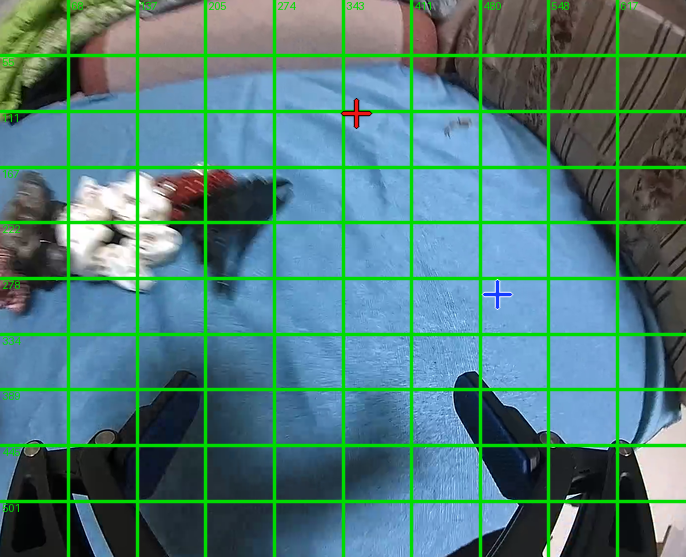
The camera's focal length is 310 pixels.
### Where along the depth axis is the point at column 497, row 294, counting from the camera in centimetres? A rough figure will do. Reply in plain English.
It's roughly 22cm from the lens.

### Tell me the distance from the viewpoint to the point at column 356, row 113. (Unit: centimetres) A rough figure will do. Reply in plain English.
The depth is 36cm.

